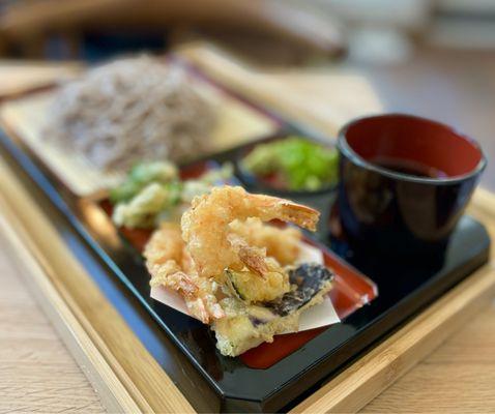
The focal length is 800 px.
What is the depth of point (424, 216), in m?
0.499
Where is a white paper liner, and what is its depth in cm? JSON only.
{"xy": [307, 317], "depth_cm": 46.7}
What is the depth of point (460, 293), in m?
0.513
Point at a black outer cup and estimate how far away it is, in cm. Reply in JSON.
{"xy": [400, 196], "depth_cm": 49.3}
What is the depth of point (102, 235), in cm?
54.2
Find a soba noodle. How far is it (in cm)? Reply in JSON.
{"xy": [132, 115], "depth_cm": 67.9}
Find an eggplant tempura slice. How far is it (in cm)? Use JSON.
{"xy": [270, 313], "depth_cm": 44.9}
